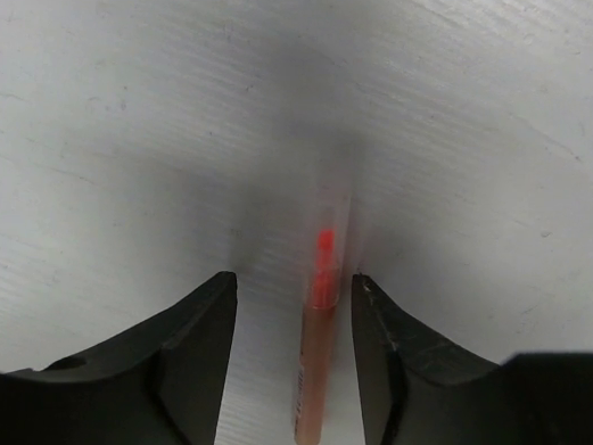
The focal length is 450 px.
Q1. How far does the camera sit from the thin orange stick at pixel (319, 331)? Roughly is fine. Write numbers in words.
A1. Six inches.

Q2. Depth reading at the spot at pixel (277, 87)? Roughly is fine. Write numbers in words.
A2. Five inches.

Q3. How far away from the viewer does the spot at pixel (401, 139) sit? Roughly is fine. Write numbers in words.
A3. Five inches.

Q4. Can you tell if the spot at pixel (435, 338) is closer to the camera than the spot at pixel (264, 444)?
A4. Yes.

Q5. Tell me the distance from the camera to the spot at pixel (136, 102). Roughly is fine. Write numbers in words.
A5. Five inches.

Q6. Find which of the spot at pixel (346, 0) and the spot at pixel (241, 249) lies farther from the camera.
A6. The spot at pixel (241, 249).

